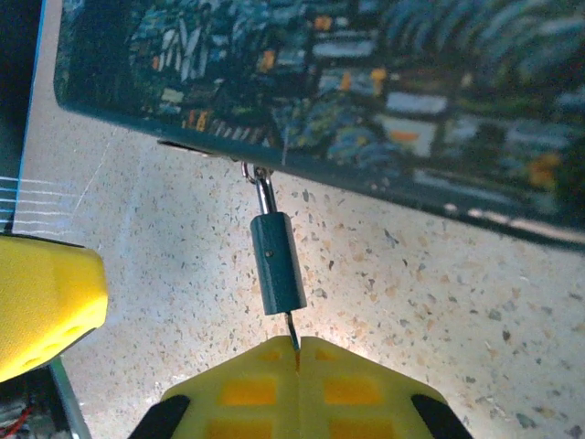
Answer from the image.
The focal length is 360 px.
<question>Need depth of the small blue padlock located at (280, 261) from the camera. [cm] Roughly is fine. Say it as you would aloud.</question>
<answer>nine centimetres</answer>
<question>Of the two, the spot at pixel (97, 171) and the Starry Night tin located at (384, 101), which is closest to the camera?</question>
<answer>the Starry Night tin located at (384, 101)</answer>
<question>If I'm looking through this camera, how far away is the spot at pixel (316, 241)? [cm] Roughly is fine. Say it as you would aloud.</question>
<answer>fourteen centimetres</answer>
